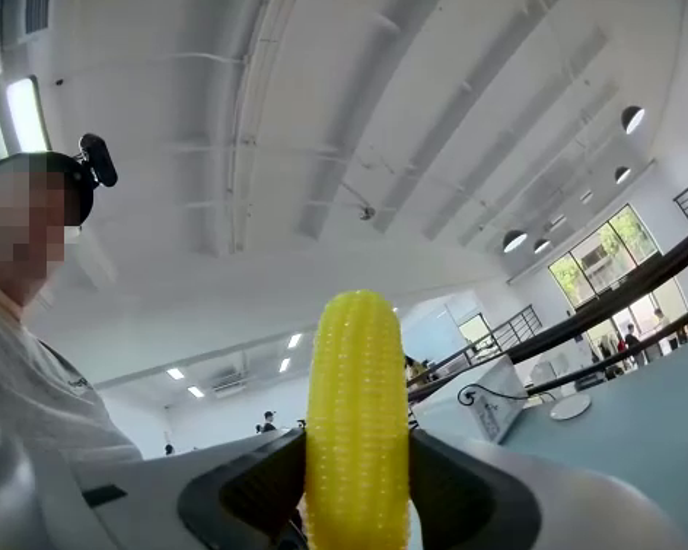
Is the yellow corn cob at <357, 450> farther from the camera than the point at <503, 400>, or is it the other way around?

point at <503, 400>

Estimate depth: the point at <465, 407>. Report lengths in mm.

559

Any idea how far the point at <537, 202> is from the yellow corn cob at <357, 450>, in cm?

736.4

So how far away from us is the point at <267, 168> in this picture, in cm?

233.1

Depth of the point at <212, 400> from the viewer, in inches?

198.9

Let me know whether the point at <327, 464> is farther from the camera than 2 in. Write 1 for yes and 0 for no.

1

